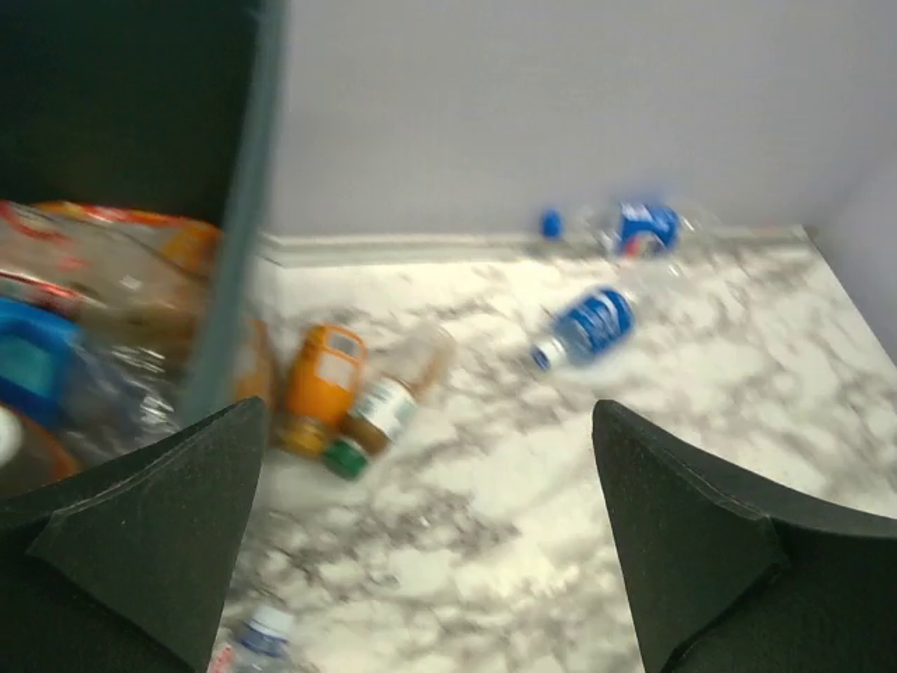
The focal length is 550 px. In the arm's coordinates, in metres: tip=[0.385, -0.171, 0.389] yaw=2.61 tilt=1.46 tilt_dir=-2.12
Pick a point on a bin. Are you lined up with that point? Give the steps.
Bin: at (138, 104)
Where the gripper would land if lowered vertically: (360, 609)
Error right in the picture ≈ -0.170 m
Error up in the picture ≈ 0.239 m
Picture right, in the arm's axes = (cos(yaw), sin(yaw)) = (cos(2.61), sin(2.61)) = (-0.862, 0.507)
Picture up, in the arm's axes = (-sin(yaw), cos(yaw)) = (-0.507, -0.862)
Move = error right · picture right + error up · picture up = -0.170 · (-0.862, 0.507) + 0.239 · (-0.507, -0.862) = (0.025, -0.292) m
Goal = tip + move = (0.385, -0.171) + (0.025, -0.292) = (0.410, -0.463) m
Distance to move = √(0.025² + (-0.292)²) = 0.293 m
Lined up (within 0.02 m)? 0.293 ≥ 0.02, so no
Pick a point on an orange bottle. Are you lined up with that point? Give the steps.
Orange bottle: at (325, 377)
Where the gripper would land if lowered vertically: (360, 609)
Error right in the picture ≈ -0.051 m
Error up in the picture ≈ 0.183 m
Picture right, in the arm's axes = (cos(yaw), sin(yaw)) = (cos(2.61), sin(2.61)) = (-0.862, 0.507)
Picture up, in the arm's axes = (-sin(yaw), cos(yaw)) = (-0.507, -0.862)
Move = error right · picture right + error up · picture up = -0.051 · (-0.862, 0.507) + 0.183 · (-0.507, -0.862) = (-0.049, -0.184) m
Goal = tip + move = (0.385, -0.171) + (-0.049, -0.184) = (0.336, -0.355) m
Distance to move = √((-0.049)² + (-0.184)²) = 0.190 m
Lined up (within 0.02 m)? 0.190 ≥ 0.02, so no
